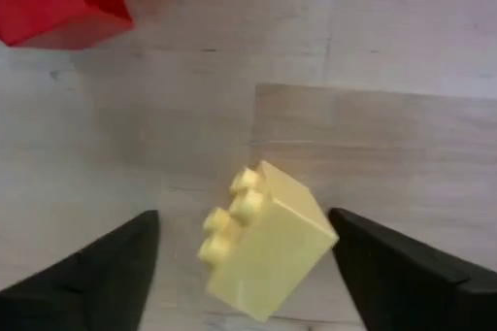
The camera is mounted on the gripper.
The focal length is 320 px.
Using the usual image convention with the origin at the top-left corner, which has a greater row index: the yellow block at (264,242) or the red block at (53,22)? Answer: the yellow block
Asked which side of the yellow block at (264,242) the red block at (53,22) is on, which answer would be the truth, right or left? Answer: left
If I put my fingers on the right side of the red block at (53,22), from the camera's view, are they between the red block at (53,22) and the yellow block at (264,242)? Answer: yes
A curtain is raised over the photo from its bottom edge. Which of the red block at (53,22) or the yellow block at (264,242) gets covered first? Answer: the yellow block
